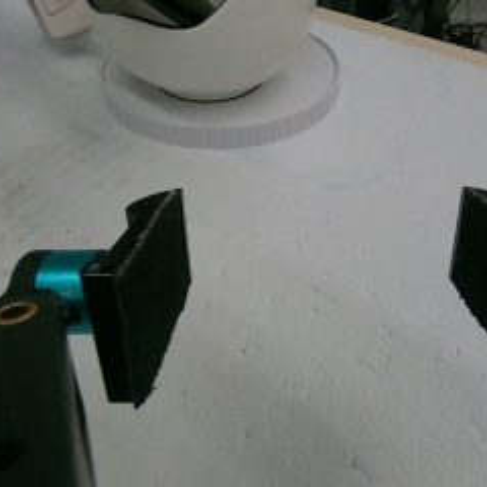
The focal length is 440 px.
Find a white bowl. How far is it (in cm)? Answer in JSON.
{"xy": [205, 61], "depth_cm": 23.5}
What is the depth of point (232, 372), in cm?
17.1
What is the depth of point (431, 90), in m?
0.322
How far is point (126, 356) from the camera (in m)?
0.079
